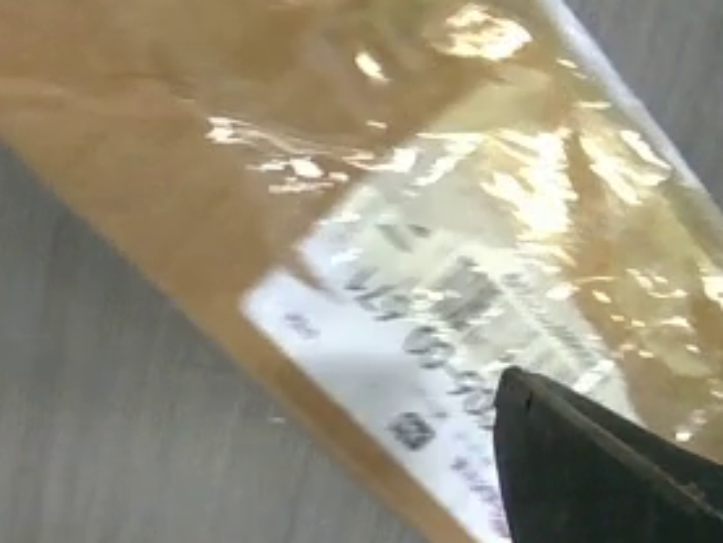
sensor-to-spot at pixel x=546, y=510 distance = 132 mm
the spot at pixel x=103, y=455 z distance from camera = 246 mm
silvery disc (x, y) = can't see any silvery disc
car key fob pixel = not in view
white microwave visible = no
